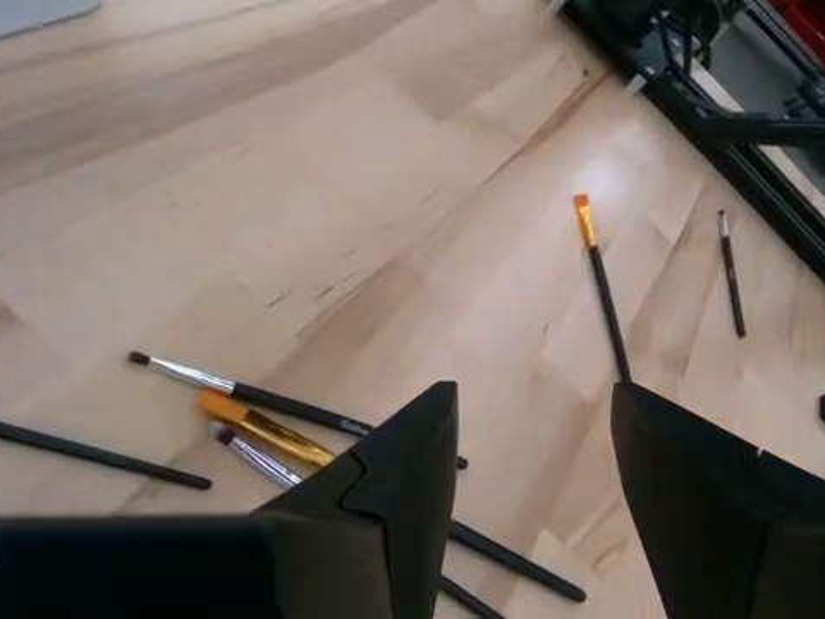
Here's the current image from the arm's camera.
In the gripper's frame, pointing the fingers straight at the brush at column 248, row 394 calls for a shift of 4 inches to the left and 2 inches down.
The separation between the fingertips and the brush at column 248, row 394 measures 6 inches.
